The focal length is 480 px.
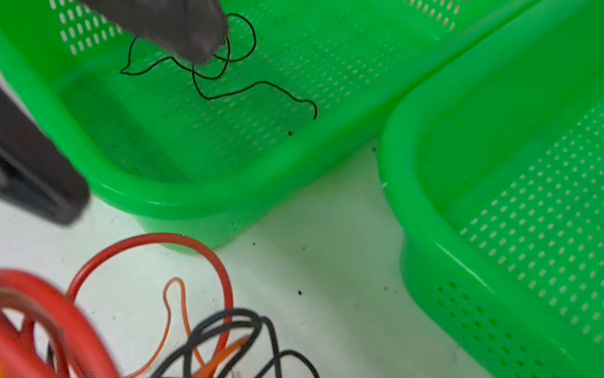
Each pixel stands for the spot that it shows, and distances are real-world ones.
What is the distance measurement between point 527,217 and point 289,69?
0.666 ft

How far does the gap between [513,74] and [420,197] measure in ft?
0.447

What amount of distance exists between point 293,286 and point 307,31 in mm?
240

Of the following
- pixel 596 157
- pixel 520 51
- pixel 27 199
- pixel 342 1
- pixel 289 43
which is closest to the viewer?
pixel 27 199

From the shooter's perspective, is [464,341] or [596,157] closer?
[464,341]

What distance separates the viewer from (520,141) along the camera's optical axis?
0.376 metres

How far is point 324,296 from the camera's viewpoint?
11.31 inches

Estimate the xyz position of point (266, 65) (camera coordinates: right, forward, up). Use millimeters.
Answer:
(-34, 403, 98)

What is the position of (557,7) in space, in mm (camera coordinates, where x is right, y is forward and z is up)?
(152, 323, 104)

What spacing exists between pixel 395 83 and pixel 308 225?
105mm

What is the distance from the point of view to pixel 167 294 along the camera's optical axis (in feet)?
0.890

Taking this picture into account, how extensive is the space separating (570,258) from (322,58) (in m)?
0.227

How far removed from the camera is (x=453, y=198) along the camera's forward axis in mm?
333

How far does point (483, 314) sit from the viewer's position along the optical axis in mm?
233

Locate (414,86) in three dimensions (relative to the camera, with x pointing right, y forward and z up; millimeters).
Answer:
(55, 261, 50)

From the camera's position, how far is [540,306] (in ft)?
0.631

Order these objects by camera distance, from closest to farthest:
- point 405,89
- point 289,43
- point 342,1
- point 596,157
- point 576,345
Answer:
point 576,345 < point 405,89 < point 596,157 < point 289,43 < point 342,1

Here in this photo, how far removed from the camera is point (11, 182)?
7.1 cm

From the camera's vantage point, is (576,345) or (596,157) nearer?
(576,345)

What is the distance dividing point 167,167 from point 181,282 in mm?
85

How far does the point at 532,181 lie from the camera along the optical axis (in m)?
0.364

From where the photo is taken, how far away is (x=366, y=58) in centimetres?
42.4

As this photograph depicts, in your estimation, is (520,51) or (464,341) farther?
(520,51)
